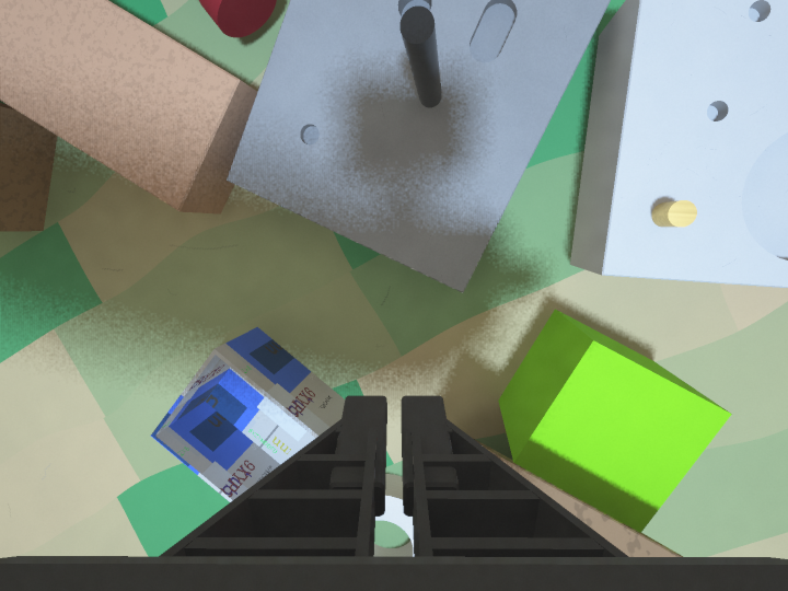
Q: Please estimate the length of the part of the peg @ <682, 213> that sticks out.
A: Approximately 0.5 inches
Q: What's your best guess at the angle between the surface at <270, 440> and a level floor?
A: Approximately 0 deg
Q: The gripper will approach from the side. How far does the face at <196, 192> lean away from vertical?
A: Approximately 0 deg
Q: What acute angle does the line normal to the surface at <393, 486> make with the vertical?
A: Approximately 90 deg
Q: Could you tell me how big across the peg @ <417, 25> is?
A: Approximately 0.4 inches
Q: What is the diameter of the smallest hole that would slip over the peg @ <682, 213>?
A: Approximately 0.4 inches
